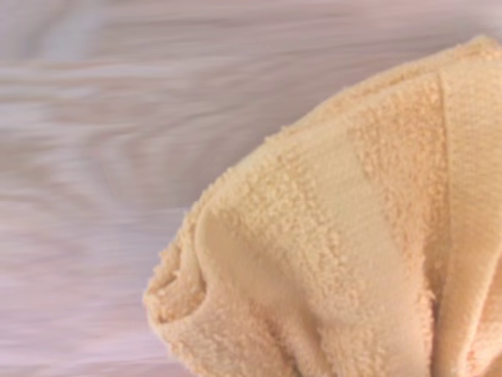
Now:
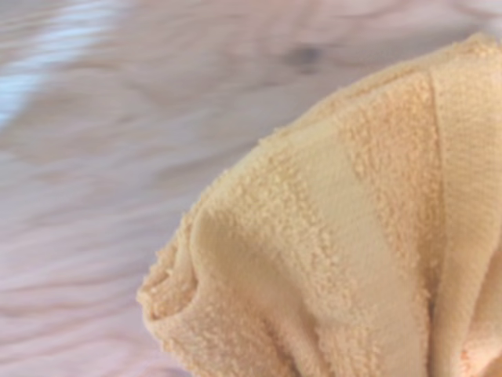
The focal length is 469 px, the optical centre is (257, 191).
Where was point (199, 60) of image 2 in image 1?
out of view
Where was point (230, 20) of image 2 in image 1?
out of view
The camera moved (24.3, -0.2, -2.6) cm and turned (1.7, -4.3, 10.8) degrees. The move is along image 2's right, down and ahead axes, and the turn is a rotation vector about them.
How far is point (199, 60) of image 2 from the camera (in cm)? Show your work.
In image 1: out of view, so can't triangulate
Depth by eye ≈ 16.8 cm
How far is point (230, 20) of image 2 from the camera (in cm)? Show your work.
In image 1: out of view, so can't triangulate
Depth by eye ≈ 16.8 cm
